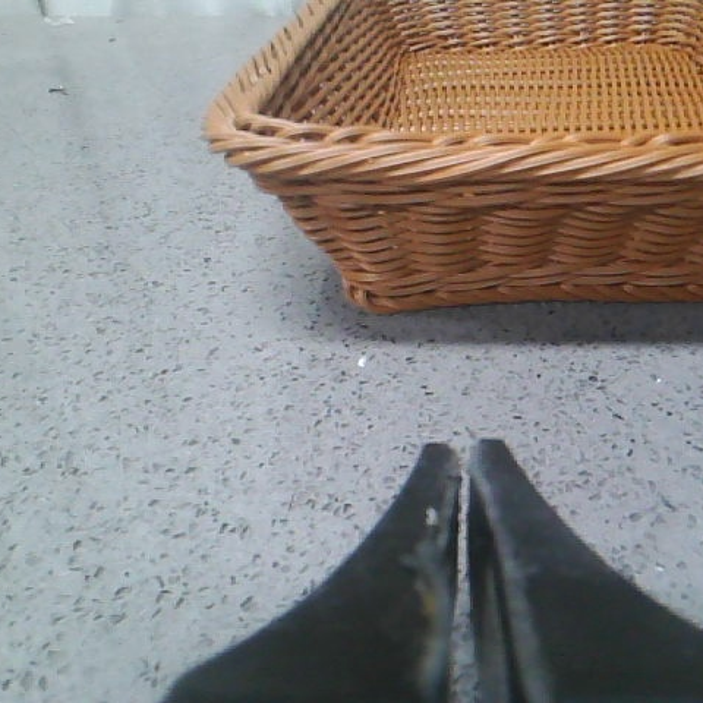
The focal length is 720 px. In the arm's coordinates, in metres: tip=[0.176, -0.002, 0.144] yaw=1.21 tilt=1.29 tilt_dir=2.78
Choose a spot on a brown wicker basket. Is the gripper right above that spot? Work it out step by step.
Brown wicker basket: at (469, 150)
Going straight down, the gripper lands at: (450, 665)
Error right in the picture ≈ 0.002 m
Error up in the picture ≈ 0.096 m
Picture right, in the arm's axes = (cos(yaw), sin(yaw)) = (cos(1.21), sin(1.21)) = (0.353, 0.936)
Picture up, in the arm's axes = (-sin(yaw), cos(yaw)) = (-0.936, 0.353)
Move = error right · picture right + error up · picture up = 0.002 · (0.353, 0.936) + 0.096 · (-0.936, 0.353) = (-0.089, 0.036) m
Goal = tip + move = (0.176, -0.002) + (-0.089, 0.036) = (0.087, 0.034) m
Distance to move = √((-0.089)² + 0.036²) = 0.096 m
Lined up (within 0.02 m)? 0.096 ≥ 0.02, so no
